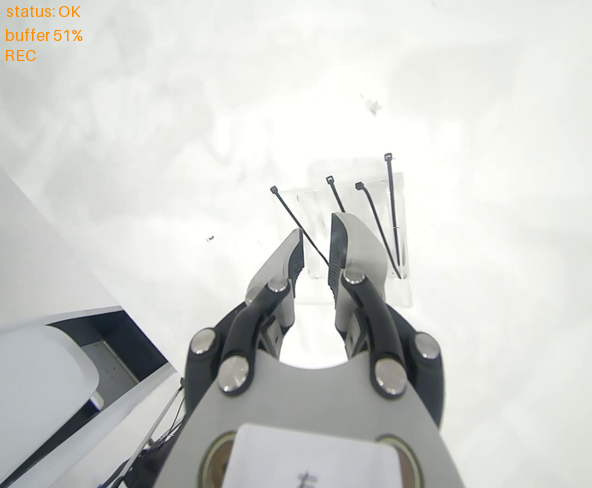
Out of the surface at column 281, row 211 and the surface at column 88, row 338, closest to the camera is the surface at column 281, row 211.
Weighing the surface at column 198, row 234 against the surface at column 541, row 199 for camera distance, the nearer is the surface at column 541, row 199.
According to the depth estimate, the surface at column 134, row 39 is 20.8 cm from the camera.
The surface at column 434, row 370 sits 6.3 cm from the camera.
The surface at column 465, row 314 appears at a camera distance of 17.0 cm.
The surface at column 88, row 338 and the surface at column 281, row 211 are 71.6 cm apart.
